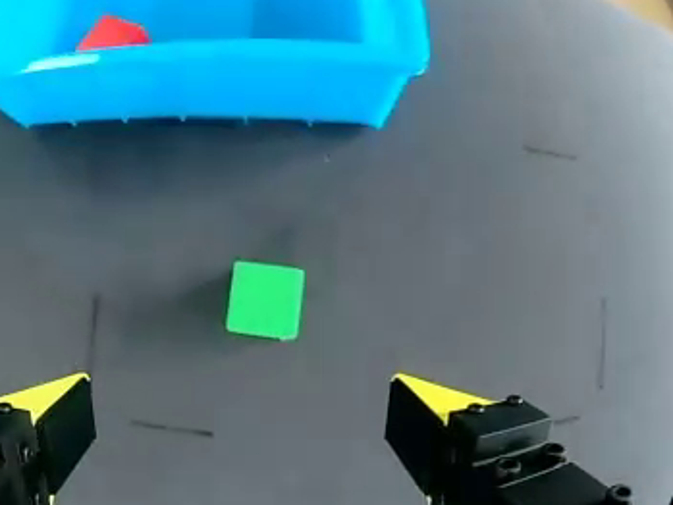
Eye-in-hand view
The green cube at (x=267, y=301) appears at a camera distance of 16.8 centimeters.
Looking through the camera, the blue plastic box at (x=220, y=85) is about 16.8 centimeters away.
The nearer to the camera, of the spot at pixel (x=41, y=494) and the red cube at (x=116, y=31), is the spot at pixel (x=41, y=494).
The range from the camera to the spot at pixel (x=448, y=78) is 22.8 centimeters.
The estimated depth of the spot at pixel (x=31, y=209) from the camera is 18.6 centimeters.
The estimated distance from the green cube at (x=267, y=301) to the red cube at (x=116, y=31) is 16.6 centimeters.
